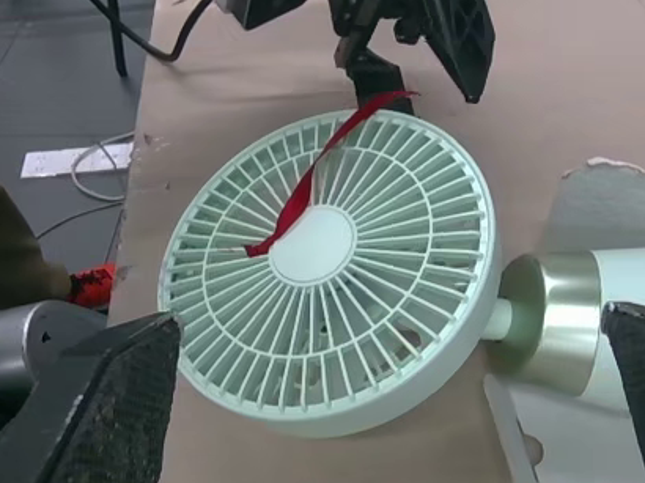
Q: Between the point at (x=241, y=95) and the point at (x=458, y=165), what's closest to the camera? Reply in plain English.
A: When the point at (x=241, y=95) and the point at (x=458, y=165) are compared by distance to the camera, the closer is the point at (x=458, y=165).
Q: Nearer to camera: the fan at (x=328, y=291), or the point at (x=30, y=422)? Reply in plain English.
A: In the depth comparison of the fan at (x=328, y=291) and the point at (x=30, y=422), the closer one is the point at (x=30, y=422).
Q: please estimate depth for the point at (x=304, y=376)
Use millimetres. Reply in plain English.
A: The camera's distance to the point at (x=304, y=376) comes out to 216 mm.
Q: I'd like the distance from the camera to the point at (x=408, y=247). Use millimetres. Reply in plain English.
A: The depth of the point at (x=408, y=247) is 235 mm.
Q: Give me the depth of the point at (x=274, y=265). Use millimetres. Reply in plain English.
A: From the viewpoint of this photo, the point at (x=274, y=265) is 249 mm away.
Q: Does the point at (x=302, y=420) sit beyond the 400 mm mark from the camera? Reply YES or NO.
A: NO.
